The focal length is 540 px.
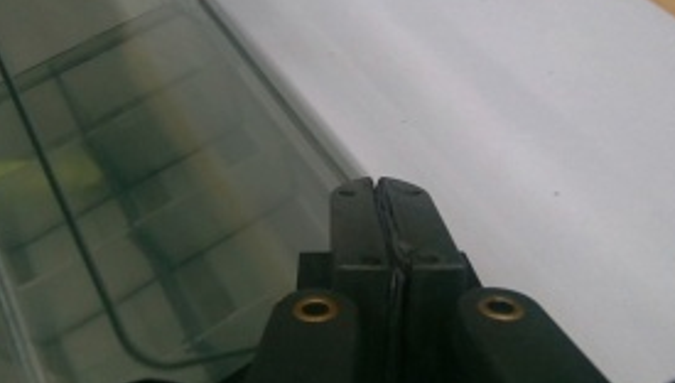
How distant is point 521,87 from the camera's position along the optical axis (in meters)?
0.263

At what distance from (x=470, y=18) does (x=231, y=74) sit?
5.15 inches

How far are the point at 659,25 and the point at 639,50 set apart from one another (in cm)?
2.2

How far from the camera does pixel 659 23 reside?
281mm

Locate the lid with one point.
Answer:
(89, 128)

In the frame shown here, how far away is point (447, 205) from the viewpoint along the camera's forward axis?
0.764 feet

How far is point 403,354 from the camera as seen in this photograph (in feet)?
0.263

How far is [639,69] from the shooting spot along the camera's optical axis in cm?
26.6

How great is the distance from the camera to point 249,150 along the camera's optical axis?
0.250 metres

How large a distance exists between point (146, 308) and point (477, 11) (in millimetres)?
224

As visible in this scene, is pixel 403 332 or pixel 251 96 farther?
pixel 251 96

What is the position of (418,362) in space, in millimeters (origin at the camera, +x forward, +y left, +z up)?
(79, -12, -25)

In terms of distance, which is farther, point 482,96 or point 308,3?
point 308,3

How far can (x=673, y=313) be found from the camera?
207 mm

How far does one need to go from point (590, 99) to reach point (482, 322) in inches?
8.85

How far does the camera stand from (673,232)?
0.732ft

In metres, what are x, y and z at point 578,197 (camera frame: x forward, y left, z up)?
(0.233, -0.104, -0.003)

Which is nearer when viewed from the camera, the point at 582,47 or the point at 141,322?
the point at 141,322
